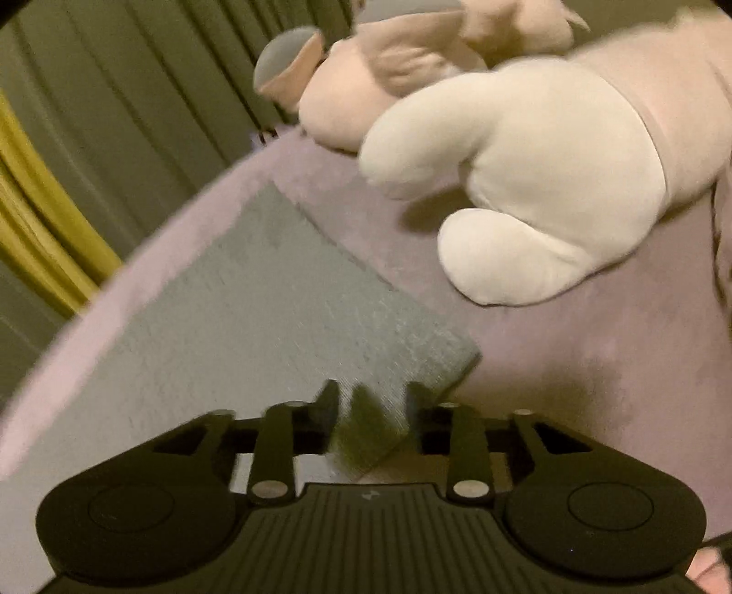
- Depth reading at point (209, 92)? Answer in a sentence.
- The range from the camera to point (209, 92) is 0.821 m.
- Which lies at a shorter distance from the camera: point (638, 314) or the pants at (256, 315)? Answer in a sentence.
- Of point (638, 314) and the pants at (256, 315), the lower depth value goes to point (638, 314).
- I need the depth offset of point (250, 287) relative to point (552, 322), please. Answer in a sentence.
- Compared with point (552, 322), point (250, 287) is farther from the lens by 0.071 m.
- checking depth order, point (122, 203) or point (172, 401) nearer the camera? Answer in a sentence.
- Between point (172, 401) and point (122, 203), the nearer to the camera turns out to be point (172, 401).
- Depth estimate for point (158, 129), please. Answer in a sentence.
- From the viewpoint of this photo, point (158, 129) is 0.790 m away.
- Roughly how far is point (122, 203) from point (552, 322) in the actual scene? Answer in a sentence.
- The real-world distance between point (122, 203) and point (552, 322) is approximately 1.173 m.
